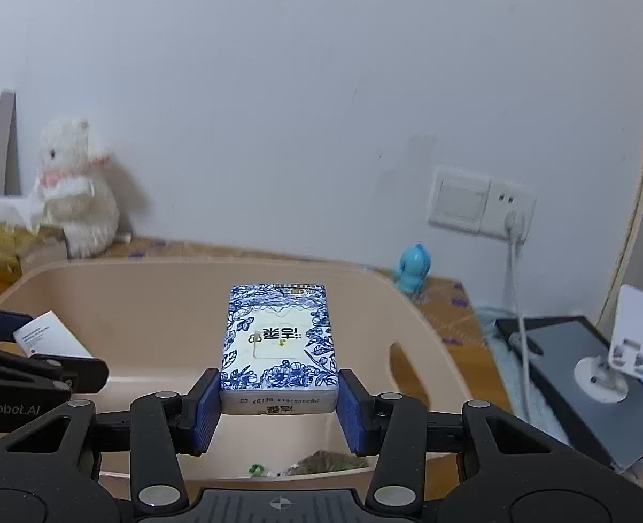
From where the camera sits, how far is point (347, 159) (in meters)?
0.582

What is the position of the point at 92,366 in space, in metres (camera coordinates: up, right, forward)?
(-0.052, -0.114, 0.171)

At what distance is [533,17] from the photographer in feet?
1.507

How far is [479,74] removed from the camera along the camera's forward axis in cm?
51.0

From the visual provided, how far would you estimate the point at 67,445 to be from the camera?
61mm

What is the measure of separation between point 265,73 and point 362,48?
0.145m

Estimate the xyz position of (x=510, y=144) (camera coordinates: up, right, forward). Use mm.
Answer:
(181, 291, 545)

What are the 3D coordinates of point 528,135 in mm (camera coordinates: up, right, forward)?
(196, 321, 534)

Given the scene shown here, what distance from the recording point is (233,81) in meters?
0.547

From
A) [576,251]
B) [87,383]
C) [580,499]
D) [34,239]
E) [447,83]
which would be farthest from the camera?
[576,251]

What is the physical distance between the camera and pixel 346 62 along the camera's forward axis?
526mm

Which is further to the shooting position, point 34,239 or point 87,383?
point 34,239

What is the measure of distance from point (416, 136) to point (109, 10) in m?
0.541

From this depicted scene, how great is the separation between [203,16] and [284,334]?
563 millimetres

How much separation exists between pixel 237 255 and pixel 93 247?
234mm

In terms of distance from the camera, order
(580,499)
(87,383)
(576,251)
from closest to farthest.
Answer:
1. (580,499)
2. (87,383)
3. (576,251)

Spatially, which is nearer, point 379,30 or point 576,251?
point 379,30

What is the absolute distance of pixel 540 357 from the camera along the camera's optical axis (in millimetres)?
504

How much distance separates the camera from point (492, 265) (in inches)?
24.51

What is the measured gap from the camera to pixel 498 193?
57.3 centimetres

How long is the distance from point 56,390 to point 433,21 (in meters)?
0.601

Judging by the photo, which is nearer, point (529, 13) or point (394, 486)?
point (394, 486)

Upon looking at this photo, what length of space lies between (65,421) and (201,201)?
58.6 centimetres
